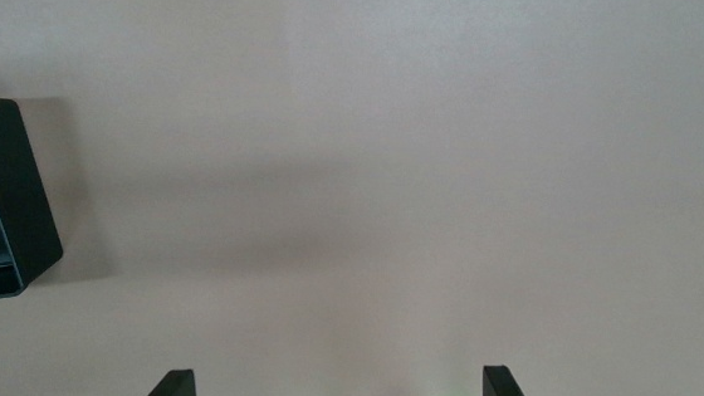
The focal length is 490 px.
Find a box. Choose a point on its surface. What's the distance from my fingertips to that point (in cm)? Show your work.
Where the fingertips would meet: pixel (340, 376), depth ~ 16.4 cm
Box: pixel (5, 199), depth ~ 55.0 cm
Ahead = object depth - fingertip depth = 55.0 - 16.4 = 38.6 cm
Right of the fingertips ~ -40.9 cm
Down from the fingertips ~ -6.0 cm
Distance = sqrt(ahead**2 + right**2 + down**2) = sqrt(38.6**2 + (-40.9)**2 + (-6.0)**2) = 56.6 cm
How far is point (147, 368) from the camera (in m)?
0.722
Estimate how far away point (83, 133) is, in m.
0.634
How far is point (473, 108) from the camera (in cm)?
63.2
